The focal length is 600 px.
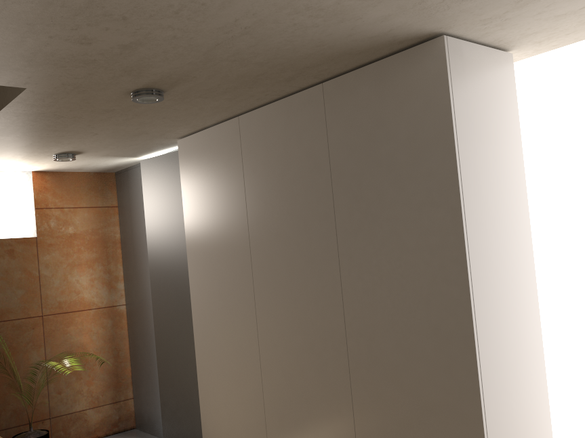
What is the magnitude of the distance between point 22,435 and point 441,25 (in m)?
4.48

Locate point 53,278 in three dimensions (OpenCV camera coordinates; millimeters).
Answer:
(-2185, 544, 5418)

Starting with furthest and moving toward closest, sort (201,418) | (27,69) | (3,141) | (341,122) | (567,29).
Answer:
(201,418) > (3,141) > (341,122) > (567,29) > (27,69)

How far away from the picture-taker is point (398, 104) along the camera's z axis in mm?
2977

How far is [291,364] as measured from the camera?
3.66 meters

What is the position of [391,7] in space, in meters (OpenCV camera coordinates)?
(0.39, -0.84, 2.43)

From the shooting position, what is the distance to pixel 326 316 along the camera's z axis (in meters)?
3.41

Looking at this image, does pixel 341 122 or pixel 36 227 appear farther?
pixel 36 227

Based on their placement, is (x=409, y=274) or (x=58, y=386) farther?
(x=58, y=386)

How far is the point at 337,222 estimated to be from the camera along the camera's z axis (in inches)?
131

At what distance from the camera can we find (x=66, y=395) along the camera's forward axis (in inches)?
212

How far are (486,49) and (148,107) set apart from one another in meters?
1.92

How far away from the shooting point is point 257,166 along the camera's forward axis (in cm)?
384

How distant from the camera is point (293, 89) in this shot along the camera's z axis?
3508mm

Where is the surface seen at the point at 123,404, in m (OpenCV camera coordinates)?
(-1.63, 1.80, 5.73)

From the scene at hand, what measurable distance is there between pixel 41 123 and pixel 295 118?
159cm

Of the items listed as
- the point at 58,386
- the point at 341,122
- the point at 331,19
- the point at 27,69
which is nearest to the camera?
the point at 331,19

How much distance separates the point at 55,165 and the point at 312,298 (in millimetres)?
2951

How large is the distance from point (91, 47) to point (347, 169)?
4.67 ft

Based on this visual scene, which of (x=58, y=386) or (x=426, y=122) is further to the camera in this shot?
(x=58, y=386)

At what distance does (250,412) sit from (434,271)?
182 cm

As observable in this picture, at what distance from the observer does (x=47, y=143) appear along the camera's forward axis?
4316mm

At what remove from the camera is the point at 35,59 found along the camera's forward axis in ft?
8.55
